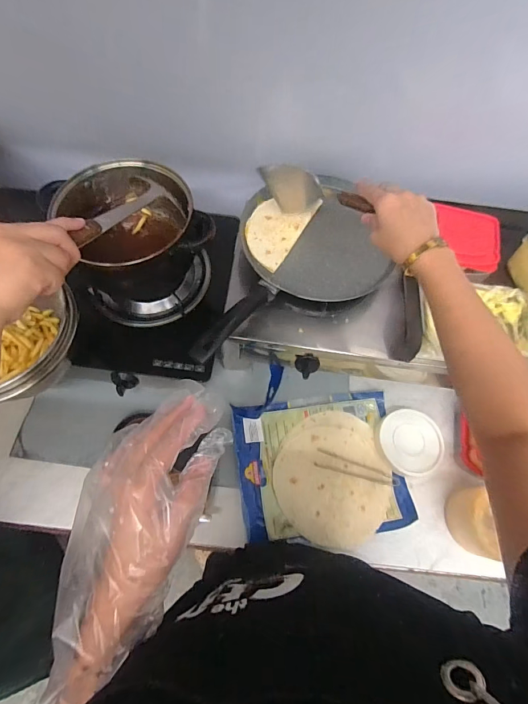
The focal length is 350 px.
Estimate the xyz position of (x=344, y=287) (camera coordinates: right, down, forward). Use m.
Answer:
(0.133, -0.106, 0.576)

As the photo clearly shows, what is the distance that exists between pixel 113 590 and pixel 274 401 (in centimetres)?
44.8

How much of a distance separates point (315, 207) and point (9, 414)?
646 mm

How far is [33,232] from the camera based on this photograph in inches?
12.30

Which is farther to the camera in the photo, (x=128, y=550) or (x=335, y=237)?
(x=335, y=237)

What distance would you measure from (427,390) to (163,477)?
0.568m

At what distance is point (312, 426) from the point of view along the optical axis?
2.149ft

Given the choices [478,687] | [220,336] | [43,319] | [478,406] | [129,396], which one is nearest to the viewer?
[478,687]

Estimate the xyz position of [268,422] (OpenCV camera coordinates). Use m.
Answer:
(0.009, 0.131, 0.656)

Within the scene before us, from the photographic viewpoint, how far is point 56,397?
0.633 m

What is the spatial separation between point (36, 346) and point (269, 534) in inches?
18.76

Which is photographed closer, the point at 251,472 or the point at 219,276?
the point at 251,472

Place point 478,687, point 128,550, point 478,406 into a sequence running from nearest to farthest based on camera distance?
1. point 478,687
2. point 128,550
3. point 478,406

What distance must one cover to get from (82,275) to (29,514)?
417 mm

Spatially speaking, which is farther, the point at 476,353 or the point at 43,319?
the point at 43,319

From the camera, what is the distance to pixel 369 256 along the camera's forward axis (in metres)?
0.593

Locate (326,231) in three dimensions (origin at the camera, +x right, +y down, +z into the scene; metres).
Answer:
(0.109, -0.213, 0.613)

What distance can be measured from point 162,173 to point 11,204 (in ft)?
1.381

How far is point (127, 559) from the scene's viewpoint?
253 millimetres

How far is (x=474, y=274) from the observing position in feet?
1.891

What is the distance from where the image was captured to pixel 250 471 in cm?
61.6

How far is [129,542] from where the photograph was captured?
254 mm

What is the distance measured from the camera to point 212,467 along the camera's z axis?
0.299 meters
